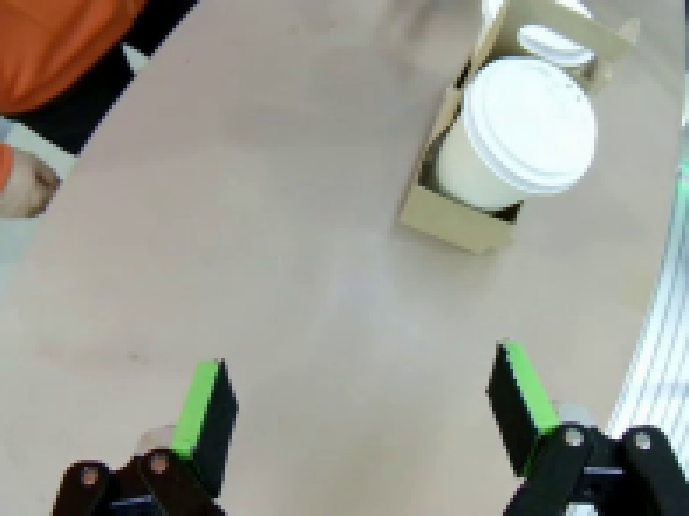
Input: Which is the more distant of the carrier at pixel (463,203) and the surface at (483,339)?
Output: surface at (483,339)
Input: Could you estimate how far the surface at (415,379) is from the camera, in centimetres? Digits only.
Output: 38
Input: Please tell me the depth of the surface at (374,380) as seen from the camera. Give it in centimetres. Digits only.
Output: 38
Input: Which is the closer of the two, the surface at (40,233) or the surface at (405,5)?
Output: surface at (40,233)
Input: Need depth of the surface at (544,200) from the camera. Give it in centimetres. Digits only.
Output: 42
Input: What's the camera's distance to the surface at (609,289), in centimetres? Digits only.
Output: 41
